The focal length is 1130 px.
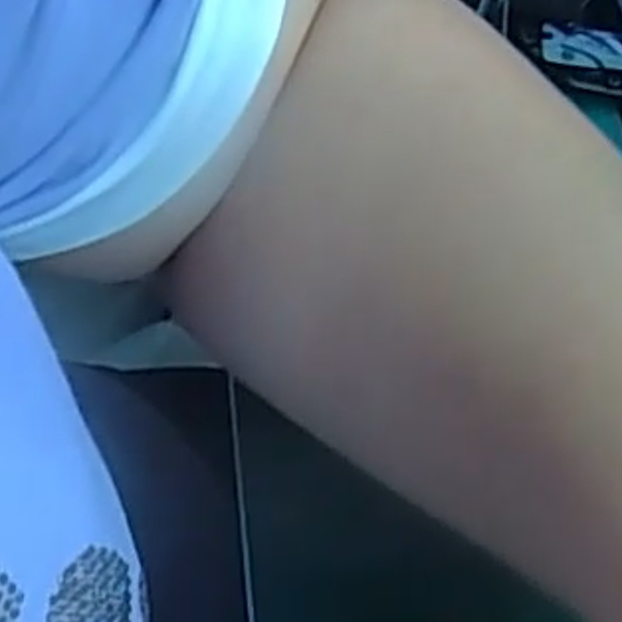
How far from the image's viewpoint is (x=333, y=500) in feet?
0.895

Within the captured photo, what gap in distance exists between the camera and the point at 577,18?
12.83 inches

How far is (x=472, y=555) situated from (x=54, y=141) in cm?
13.6

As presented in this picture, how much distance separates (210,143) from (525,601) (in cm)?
12.7

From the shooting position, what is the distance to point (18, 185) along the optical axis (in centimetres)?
20.1

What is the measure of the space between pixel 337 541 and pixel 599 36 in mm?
164

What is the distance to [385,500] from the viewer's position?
0.889ft

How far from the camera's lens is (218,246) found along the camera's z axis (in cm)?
24.7

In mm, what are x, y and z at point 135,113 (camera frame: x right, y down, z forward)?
(-31, -36, 207)

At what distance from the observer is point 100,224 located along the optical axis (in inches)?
8.84

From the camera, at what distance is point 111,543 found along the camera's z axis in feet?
0.706

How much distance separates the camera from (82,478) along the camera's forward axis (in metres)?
0.209

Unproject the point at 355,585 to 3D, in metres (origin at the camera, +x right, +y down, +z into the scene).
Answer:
(0.011, 0.064, 0.272)

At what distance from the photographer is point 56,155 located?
0.201m

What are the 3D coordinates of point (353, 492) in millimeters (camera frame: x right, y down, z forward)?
(10, 43, 272)
